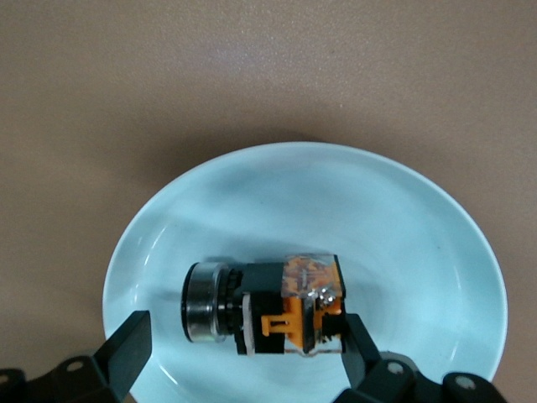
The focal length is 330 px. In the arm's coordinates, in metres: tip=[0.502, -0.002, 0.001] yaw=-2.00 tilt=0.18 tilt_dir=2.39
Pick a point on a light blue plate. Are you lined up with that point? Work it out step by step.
Light blue plate: pixel (422, 274)
Spot straight below the gripper: (249, 317)
Gap right in the picture ≈ 0.082 m
Gap up in the picture ≈ 0.027 m
Picture right, in the arm's axes = (cos(yaw), sin(yaw)) = (cos(-2.00), sin(-2.00)) = (-0.416, -0.909)
Picture up, in the arm's axes = (-sin(yaw), cos(yaw)) = (0.909, -0.416)
Move = gap right × picture right + gap up × picture up = 0.082 × (-0.416, -0.909) + 0.027 × (0.909, -0.416) = (-0.010, -0.086) m
New position = tip + move = (0.502, -0.002) + (-0.010, -0.086) = (0.492, -0.088) m
Distance to move = √((-0.010)² + (-0.086)²) = 0.087 m
Lined up (within 0.02 m)? 0.087 ≥ 0.02, so no
